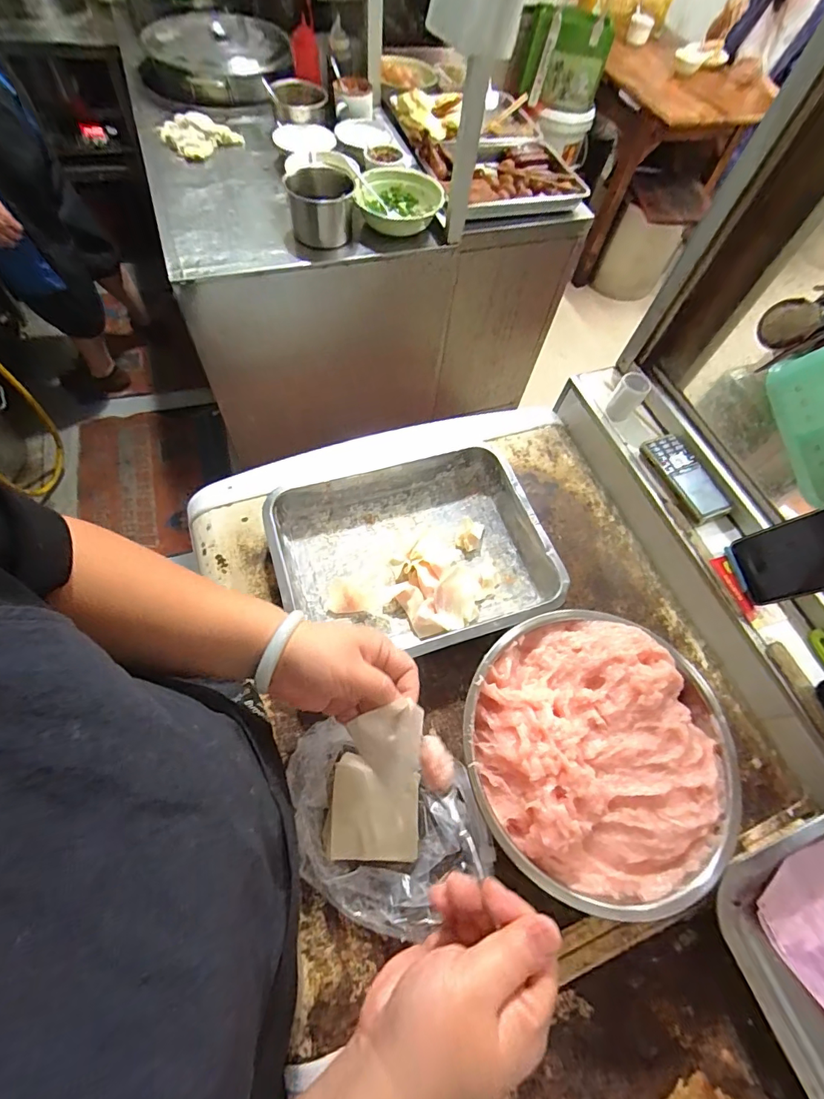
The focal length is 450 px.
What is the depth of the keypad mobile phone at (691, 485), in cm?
58.4
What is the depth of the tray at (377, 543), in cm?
53.3
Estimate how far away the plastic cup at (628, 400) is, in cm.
62.1
